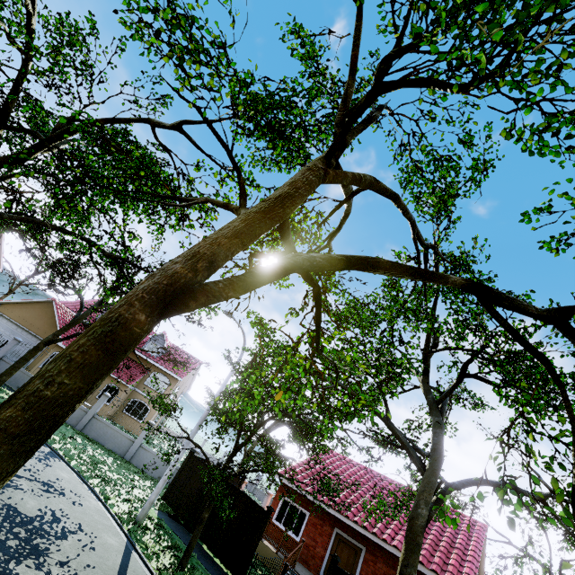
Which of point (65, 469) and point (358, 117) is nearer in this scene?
point (358, 117)

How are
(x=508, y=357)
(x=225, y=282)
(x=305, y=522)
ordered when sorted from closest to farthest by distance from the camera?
1. (x=225, y=282)
2. (x=508, y=357)
3. (x=305, y=522)

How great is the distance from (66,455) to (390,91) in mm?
18593

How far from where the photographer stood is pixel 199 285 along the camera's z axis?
10.9 feet

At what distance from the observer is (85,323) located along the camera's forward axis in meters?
19.7

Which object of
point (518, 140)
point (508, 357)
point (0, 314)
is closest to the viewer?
point (518, 140)

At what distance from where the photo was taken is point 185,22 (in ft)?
14.3

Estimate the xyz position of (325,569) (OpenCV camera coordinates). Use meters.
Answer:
(1.93, 14.21, 14.51)

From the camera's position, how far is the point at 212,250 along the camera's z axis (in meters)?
3.37

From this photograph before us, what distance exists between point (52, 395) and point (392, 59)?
6576mm

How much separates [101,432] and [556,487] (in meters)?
22.9

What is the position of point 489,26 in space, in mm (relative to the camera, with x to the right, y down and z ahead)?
(1942, -2512, 2768)

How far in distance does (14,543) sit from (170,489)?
377 inches

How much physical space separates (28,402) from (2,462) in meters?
0.46

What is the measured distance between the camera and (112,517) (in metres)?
10.7

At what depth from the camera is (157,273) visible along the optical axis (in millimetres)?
3131

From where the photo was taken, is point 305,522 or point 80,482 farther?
point 305,522

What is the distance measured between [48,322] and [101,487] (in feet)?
60.2

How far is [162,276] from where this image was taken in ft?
10.2

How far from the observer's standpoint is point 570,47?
175 inches

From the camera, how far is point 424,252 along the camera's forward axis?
864 centimetres

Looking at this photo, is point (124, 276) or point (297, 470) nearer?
point (124, 276)

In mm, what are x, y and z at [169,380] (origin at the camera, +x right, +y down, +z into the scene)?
(-12450, 9799, 30297)
